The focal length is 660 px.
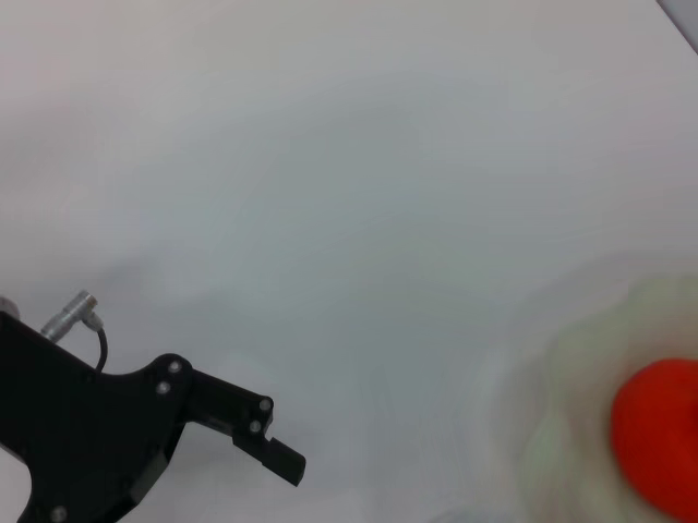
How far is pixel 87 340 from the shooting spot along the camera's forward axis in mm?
400

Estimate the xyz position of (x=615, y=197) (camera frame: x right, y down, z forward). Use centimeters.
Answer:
(17.7, -4.5, 45.4)

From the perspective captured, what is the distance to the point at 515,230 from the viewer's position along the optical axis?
0.441 m

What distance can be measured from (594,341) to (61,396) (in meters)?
0.297

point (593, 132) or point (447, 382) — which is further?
point (593, 132)

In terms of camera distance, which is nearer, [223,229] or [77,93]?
[223,229]

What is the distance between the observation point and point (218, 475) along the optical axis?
36.2 cm

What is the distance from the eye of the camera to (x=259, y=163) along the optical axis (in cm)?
46.8

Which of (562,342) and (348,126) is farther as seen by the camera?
(348,126)

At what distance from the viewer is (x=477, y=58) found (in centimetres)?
52.0

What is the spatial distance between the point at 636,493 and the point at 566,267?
14.1 cm

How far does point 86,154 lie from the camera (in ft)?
1.544

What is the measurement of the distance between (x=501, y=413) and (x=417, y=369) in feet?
0.175

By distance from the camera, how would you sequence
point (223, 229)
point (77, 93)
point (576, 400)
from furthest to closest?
point (77, 93) → point (223, 229) → point (576, 400)

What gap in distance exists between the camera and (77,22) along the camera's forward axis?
53.6 centimetres

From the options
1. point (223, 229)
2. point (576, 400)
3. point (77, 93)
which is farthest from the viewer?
point (77, 93)

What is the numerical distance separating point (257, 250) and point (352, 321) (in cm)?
8.1

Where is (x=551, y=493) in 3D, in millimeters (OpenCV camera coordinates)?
(104, 123, 356)

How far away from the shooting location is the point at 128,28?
53.3 cm

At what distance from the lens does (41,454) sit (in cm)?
23.0

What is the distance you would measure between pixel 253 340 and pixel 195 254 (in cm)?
7.4

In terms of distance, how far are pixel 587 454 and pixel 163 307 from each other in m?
0.261

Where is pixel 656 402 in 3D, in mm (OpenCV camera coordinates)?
(147, 69, 327)
